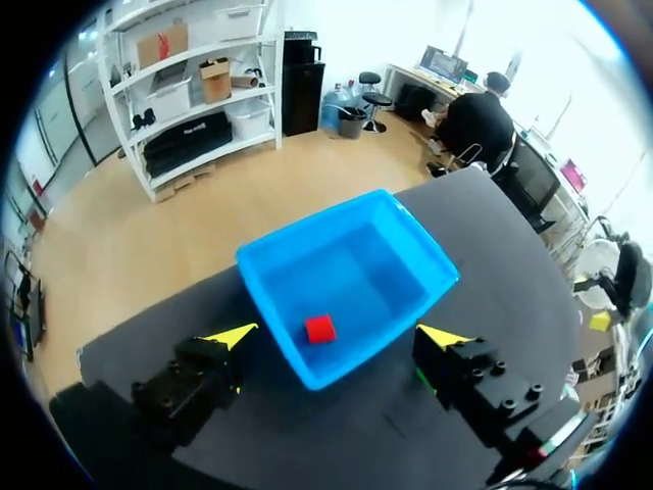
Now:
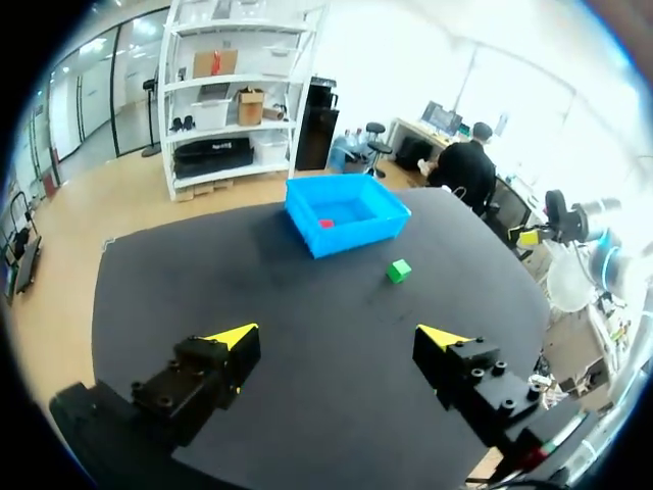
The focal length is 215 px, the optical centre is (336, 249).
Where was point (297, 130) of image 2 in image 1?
[277, 94]
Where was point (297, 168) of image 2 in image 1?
[285, 134]
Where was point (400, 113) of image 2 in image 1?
[396, 60]
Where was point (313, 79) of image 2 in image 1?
[288, 34]
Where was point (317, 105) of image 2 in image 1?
[298, 62]
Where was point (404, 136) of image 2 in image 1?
[402, 83]
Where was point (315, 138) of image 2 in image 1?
[301, 98]
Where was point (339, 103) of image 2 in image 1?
[322, 55]
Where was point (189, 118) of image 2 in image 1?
[150, 112]
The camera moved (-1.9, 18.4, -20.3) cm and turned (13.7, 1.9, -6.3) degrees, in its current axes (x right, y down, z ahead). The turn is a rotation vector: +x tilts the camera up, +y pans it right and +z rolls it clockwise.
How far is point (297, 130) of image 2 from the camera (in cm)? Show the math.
In image 1: (277, 94)
Lens distortion: too large to triangulate
Depth ≈ 161.9 cm
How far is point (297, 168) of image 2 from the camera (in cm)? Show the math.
In image 1: (285, 134)
Lens distortion: too large to triangulate
Depth ≈ 207.6 cm
